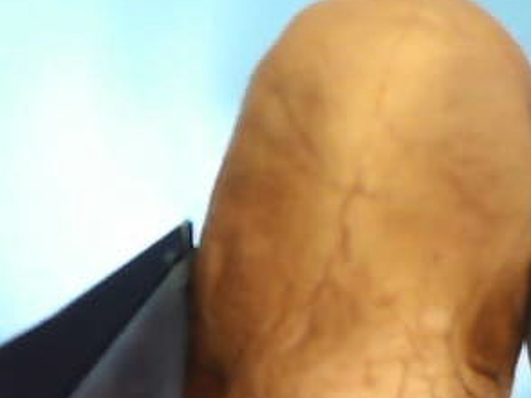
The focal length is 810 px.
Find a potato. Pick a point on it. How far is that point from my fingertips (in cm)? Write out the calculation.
Where the fingertips would meet: at (360, 243), depth ≈ 13.4 cm
Potato: at (360, 286), depth ≈ 10.2 cm
Forward = object depth - fingertip depth = 10.2 - 13.4 = -3.2 cm
Right of the fingertips ≈ 0.0 cm
Down from the fingertips ≈ -0.1 cm
Straight-line distance = √(forward² + right² + down²) = √((-3.2)² + 0.0² + (-0.1)²) = 3.2 cm
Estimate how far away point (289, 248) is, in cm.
10.5
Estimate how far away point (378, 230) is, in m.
0.103
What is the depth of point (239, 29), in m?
0.172
